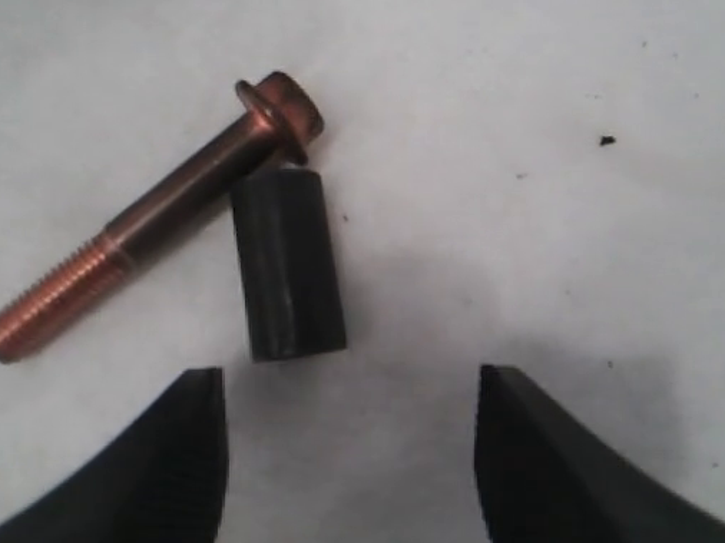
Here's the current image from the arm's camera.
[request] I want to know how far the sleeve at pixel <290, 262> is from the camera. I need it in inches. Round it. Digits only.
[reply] 5
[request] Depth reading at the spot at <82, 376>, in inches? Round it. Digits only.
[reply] 6
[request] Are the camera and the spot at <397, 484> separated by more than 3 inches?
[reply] yes
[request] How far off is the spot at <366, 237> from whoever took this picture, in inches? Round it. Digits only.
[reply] 6
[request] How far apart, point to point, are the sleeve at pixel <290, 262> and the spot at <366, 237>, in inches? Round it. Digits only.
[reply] 1
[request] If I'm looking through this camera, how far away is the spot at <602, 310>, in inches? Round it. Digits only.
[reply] 6
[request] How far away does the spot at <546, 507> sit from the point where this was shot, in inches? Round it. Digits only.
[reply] 3
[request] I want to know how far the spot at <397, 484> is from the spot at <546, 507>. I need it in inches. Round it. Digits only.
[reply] 2
